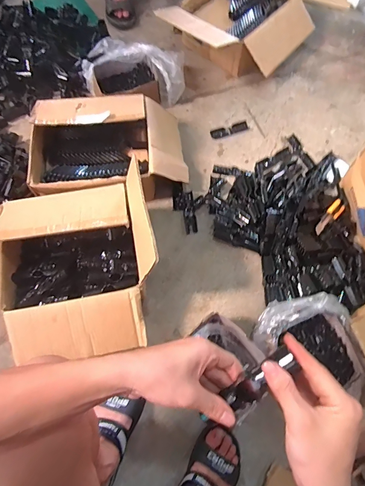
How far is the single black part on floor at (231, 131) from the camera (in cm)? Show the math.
Edges: (211, 136), (247, 125)
Physical size across the view: about 12.6 cm
Size in pixels = sqrt((247 - 211)^2 + (136 - 125)^2) = 38 px
Focal length: about 340 px
Depth = focal length * physical size / size in pixels = 340 * 12.6 / 38 = 112.7 cm
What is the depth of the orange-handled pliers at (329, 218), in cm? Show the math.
Edges: (344, 204), (316, 233)
Physical size across the view: about 11.1 cm
Size in pixels = sqrt((344 - 316)^2 + (233 - 204)^2) = 40 px
Depth = focal length * physical size / size in pixels = 340 * 11.1 / 40 = 94.3 cm
